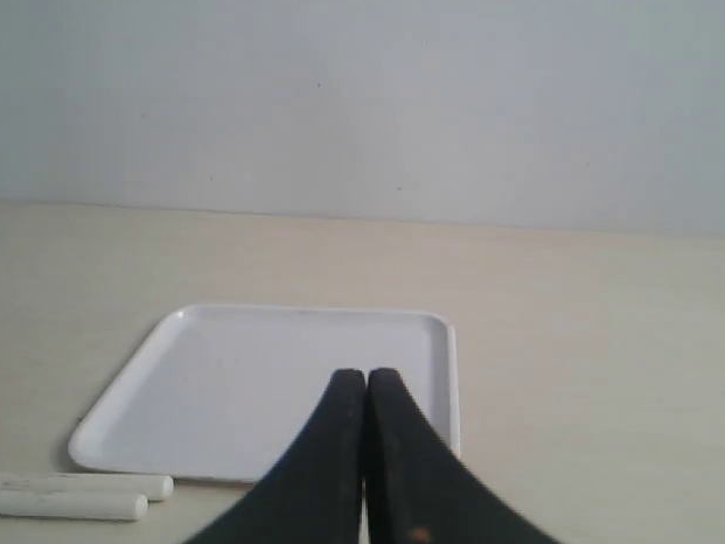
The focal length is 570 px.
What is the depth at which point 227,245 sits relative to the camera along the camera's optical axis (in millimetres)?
675

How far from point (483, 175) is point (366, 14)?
0.218 m

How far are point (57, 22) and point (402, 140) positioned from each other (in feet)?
1.381

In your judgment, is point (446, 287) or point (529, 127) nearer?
point (446, 287)

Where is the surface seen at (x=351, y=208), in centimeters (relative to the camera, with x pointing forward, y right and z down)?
(71.4, -1.3, -7.9)

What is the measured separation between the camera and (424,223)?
2.309 ft

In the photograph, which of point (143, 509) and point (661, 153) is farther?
point (661, 153)

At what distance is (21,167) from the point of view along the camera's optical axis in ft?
2.561

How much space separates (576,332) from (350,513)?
1.526 feet

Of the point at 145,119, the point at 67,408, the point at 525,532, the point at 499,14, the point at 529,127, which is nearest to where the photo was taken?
the point at 525,532

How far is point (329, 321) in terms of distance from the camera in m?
0.521

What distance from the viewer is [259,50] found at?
24.90 inches

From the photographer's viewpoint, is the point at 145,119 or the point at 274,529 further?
the point at 145,119

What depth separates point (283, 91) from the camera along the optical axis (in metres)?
0.652

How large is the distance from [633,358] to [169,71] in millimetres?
571

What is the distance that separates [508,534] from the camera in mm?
65

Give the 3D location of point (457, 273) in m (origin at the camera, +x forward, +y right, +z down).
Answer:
(0.592, 0.097, 0.002)

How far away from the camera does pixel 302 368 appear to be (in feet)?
1.529

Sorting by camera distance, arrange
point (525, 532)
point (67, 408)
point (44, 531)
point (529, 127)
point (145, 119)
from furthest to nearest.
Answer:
point (145, 119) → point (529, 127) → point (67, 408) → point (44, 531) → point (525, 532)

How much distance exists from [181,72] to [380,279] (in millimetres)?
339

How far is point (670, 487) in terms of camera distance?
0.356m

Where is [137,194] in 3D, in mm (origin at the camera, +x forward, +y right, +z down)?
(767, -300, -104)

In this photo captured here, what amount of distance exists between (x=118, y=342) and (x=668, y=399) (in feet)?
1.461
